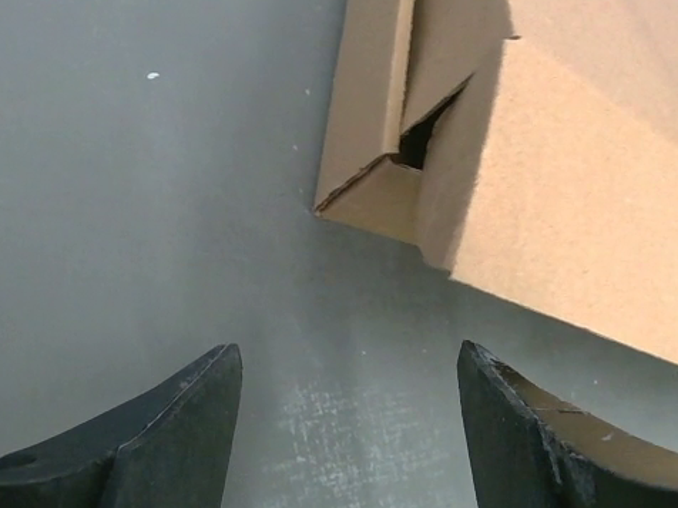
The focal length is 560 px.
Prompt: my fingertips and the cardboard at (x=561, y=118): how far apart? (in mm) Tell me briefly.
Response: The cardboard at (x=561, y=118) sits 82 mm from the gripper's fingertips.

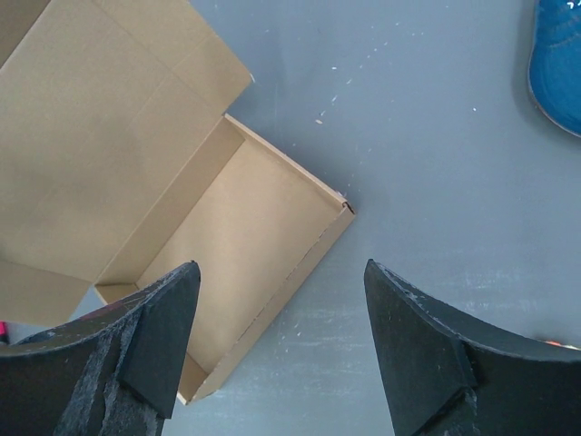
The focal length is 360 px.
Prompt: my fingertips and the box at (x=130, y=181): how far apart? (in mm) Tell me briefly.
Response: The box at (x=130, y=181) sits 296 mm from the gripper's fingertips.

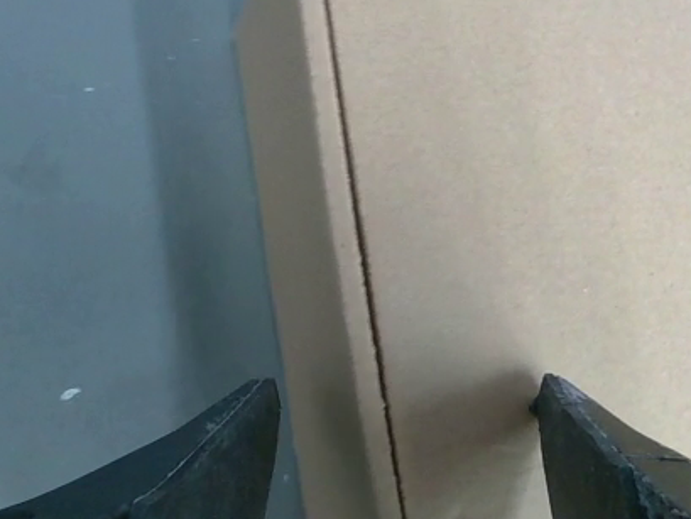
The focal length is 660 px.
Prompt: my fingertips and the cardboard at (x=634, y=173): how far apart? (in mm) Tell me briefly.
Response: The cardboard at (x=634, y=173) sits 80 mm from the gripper's fingertips.

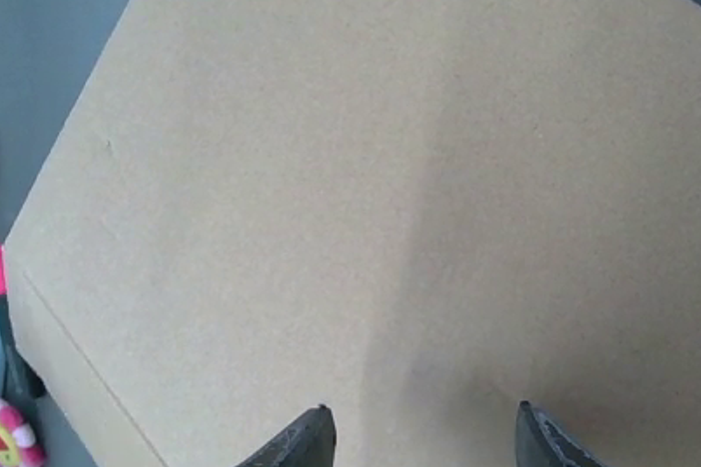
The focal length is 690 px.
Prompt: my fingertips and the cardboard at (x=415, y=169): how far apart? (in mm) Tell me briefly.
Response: The cardboard at (x=415, y=169) sits 60 mm from the gripper's fingertips.

